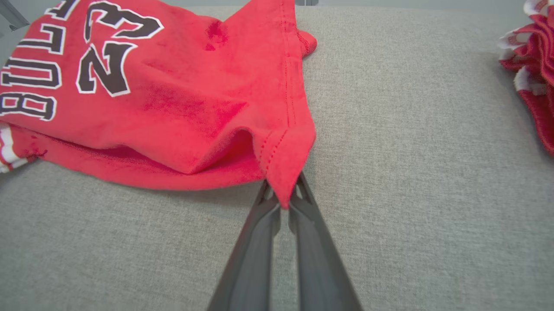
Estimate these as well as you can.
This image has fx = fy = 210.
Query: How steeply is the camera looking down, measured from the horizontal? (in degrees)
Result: 61
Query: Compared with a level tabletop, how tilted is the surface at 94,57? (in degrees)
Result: 44
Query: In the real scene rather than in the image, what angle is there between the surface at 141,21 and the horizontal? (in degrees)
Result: 16
